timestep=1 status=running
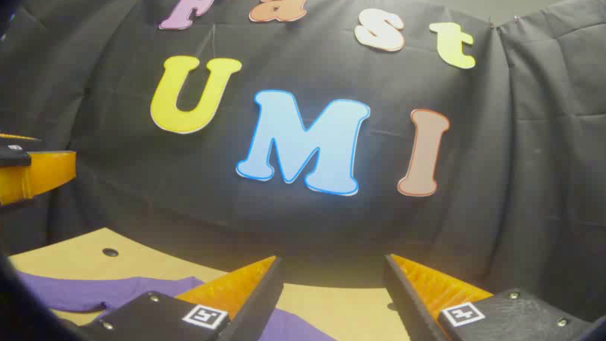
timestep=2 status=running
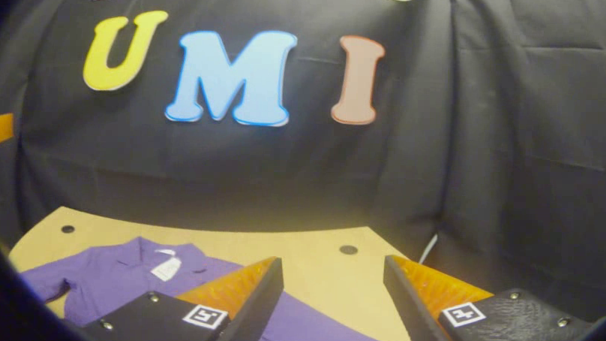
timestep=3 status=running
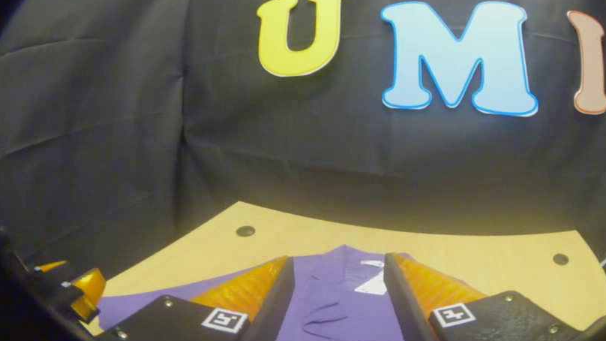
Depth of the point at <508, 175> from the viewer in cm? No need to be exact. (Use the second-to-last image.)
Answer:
I'd estimate 49 cm.
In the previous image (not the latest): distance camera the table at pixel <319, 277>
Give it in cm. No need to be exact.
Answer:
About 49 cm.
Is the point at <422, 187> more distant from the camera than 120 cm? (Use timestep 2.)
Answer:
no
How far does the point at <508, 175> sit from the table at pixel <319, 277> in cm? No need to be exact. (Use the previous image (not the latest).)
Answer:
They're about 59 cm apart.
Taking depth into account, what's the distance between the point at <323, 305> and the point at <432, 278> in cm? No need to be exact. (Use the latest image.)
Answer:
It comes to 32 cm.
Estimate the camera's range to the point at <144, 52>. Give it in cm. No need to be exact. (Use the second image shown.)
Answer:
Somewhere near 52 cm.
